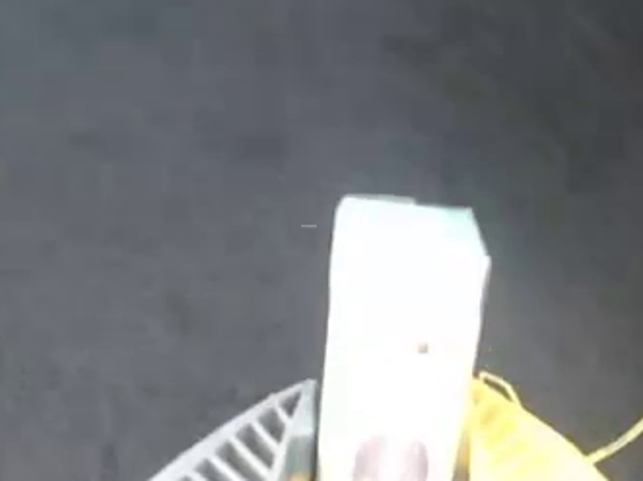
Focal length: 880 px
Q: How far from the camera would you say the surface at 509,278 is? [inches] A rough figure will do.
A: about 10 inches
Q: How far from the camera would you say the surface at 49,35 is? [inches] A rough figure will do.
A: about 10 inches
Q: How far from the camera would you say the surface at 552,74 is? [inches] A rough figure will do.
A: about 9 inches
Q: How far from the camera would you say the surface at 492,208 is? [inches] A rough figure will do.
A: about 10 inches
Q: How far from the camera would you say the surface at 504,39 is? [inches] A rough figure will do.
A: about 9 inches
